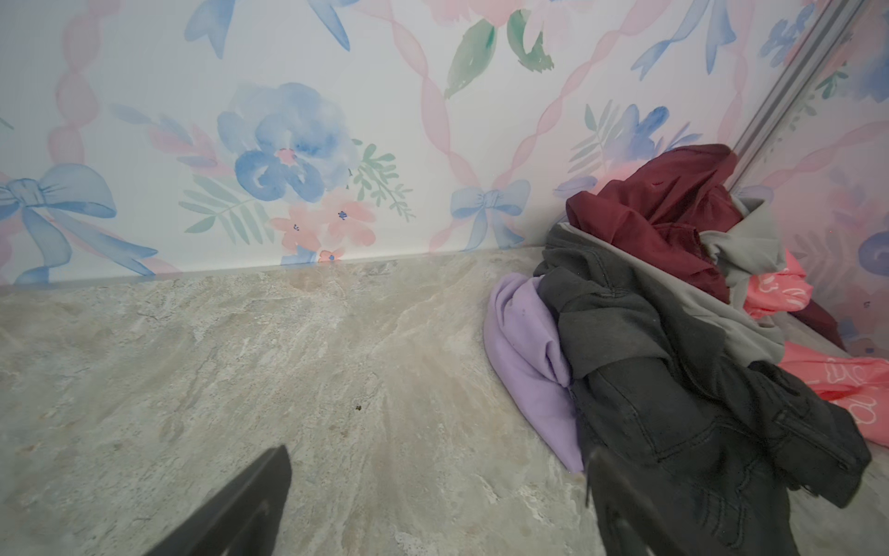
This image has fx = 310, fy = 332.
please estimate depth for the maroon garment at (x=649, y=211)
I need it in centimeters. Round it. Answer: roughly 36cm
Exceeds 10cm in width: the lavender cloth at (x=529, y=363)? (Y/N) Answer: N
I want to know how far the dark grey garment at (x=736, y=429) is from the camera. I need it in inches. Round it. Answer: roughly 11in
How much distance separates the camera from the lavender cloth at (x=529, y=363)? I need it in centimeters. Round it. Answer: roughly 34cm
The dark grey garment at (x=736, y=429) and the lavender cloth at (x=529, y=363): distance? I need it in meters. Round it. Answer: roughly 0.19m
